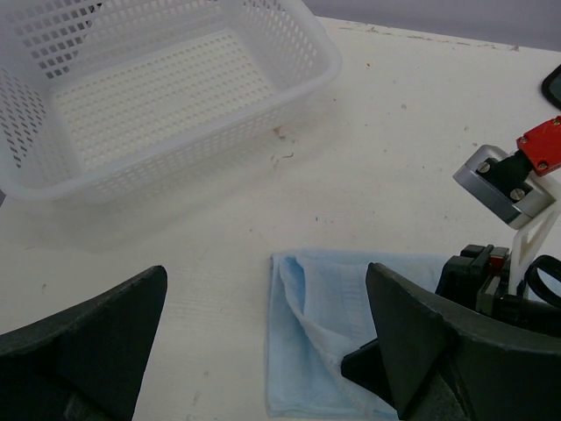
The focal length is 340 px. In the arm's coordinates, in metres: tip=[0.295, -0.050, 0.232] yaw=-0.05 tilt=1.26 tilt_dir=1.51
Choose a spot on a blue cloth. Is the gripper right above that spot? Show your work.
Blue cloth: at (320, 317)
Spot straight below the gripper: (265, 324)
Gap right in the picture ≈ 0.057 m
Gap up in the picture ≈ 0.007 m
Picture right, in the arm's axes = (cos(yaw), sin(yaw)) = (cos(-0.05), sin(-0.05)) = (0.999, -0.050)
Picture up, in the arm's axes = (-sin(yaw), cos(yaw)) = (0.050, 0.999)
Move = gap right × picture right + gap up × picture up = 0.057 × (0.999, -0.050) + 0.007 × (0.050, 0.999) = (0.057, 0.004) m
New position = tip + move = (0.295, -0.050) + (0.057, 0.004) = (0.352, -0.046) m
Length of the move = √(0.057² + 0.004²) = 0.057 m
Lined up (within 0.02 m)? 0.057 ≥ 0.02, so no
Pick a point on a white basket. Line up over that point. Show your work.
White basket: at (124, 92)
Spot straight below the gripper: (265, 324)
Gap right in the picture ≈ -0.196 m
Gap up in the picture ≈ 0.292 m
Picture right, in the arm's axes = (cos(yaw), sin(yaw)) = (cos(-0.05), sin(-0.05)) = (0.999, -0.050)
Picture up, in the arm's axes = (-sin(yaw), cos(yaw)) = (0.050, 0.999)
Move = gap right × picture right + gap up × picture up = -0.196 × (0.999, -0.050) + 0.292 × (0.050, 0.999) = (-0.181, 0.302) m
New position = tip + move = (0.295, -0.050) + (-0.181, 0.302) = (0.114, 0.252) m
Length of the move = √((-0.181)² + 0.302²) = 0.352 m
Lined up before the move (within 0.02 m)? 0.352 ≥ 0.02, so no
